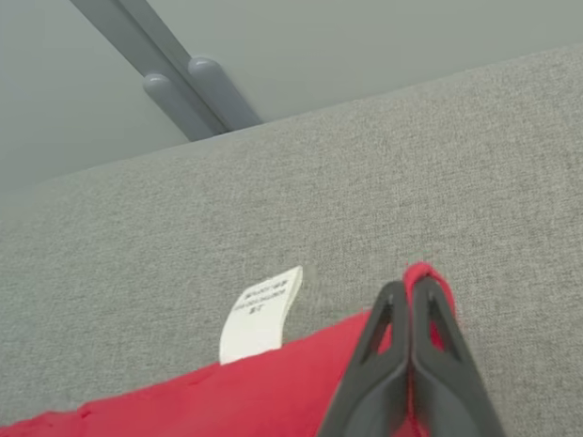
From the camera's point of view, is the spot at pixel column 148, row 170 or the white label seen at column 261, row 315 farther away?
The spot at pixel column 148, row 170, I'd say.
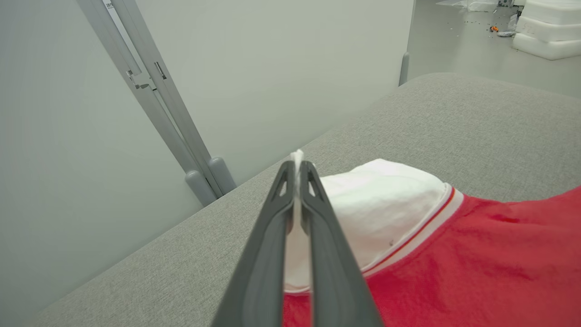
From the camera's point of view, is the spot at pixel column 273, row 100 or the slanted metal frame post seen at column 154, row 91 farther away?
The spot at pixel column 273, row 100, I'd say.
